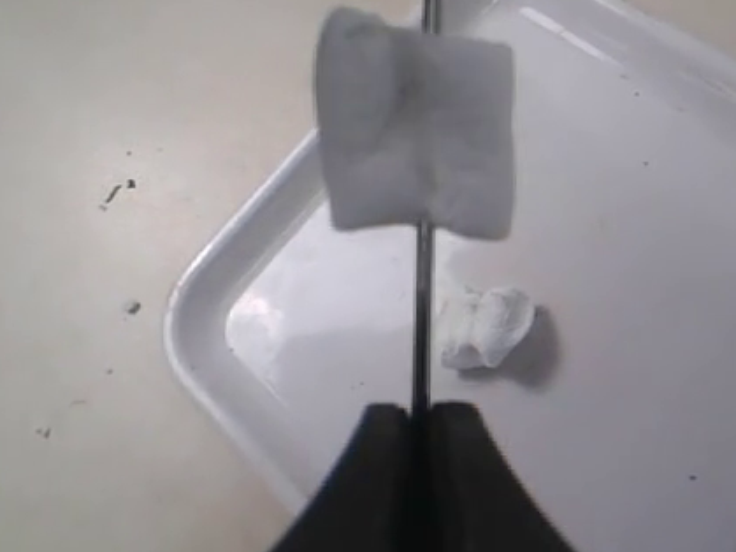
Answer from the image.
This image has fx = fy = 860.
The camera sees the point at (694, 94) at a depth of 268 millimetres.
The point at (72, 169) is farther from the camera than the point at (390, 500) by 264 millimetres.
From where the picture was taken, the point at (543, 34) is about 295 millimetres away.
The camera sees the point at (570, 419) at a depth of 254 millimetres.
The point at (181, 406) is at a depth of 305 millimetres.
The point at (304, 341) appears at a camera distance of 294 millimetres.
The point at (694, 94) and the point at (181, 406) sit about 200 millimetres from each other.
